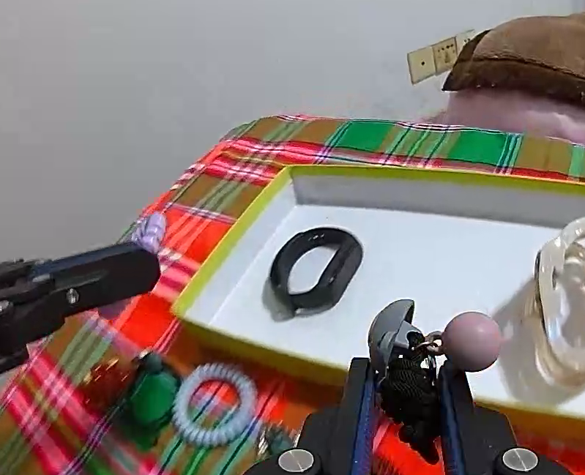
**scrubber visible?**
no

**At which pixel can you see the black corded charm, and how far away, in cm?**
(410, 403), 10.5 centimetres

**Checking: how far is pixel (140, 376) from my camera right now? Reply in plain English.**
Maybe 28.4 centimetres.

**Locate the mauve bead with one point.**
(474, 342)

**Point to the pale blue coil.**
(214, 403)

